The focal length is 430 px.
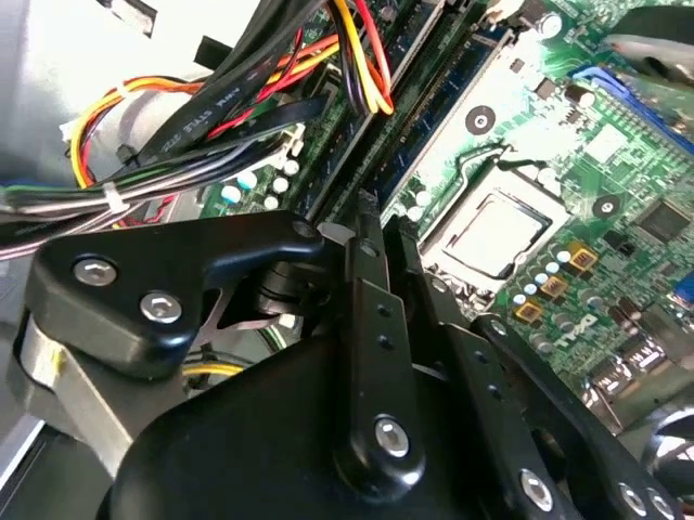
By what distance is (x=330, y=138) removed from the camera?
16.4 cm

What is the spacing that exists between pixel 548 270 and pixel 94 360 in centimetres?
18.9

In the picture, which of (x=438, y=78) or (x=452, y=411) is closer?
(x=452, y=411)

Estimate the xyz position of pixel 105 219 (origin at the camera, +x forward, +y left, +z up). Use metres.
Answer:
(0.123, 0.069, 0.011)

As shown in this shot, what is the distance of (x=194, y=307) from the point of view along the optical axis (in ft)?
0.240

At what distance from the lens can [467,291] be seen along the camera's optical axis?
0.690 ft

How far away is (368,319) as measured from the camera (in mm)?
87

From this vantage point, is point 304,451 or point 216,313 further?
point 216,313

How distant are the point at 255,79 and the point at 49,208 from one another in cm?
6.2

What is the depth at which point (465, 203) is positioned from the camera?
18.3cm

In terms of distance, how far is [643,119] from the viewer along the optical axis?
0.167 metres

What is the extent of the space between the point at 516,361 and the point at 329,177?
0.276 ft

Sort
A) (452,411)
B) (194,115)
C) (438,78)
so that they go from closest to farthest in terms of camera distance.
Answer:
(452,411) < (194,115) < (438,78)

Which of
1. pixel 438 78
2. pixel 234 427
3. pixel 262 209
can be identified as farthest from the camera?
pixel 262 209

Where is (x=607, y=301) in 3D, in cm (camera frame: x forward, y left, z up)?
(22.1, -13.6, -2.3)

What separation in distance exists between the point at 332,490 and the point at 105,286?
1.83 inches

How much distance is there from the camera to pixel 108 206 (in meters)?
0.111

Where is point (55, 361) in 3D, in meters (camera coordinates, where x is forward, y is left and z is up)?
(0.070, 0.047, -0.017)

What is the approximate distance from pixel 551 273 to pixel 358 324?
0.503 ft

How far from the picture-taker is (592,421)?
0.095 metres

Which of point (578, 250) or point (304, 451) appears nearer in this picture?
point (304, 451)

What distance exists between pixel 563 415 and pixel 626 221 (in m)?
0.140

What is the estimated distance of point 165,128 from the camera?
0.113 meters
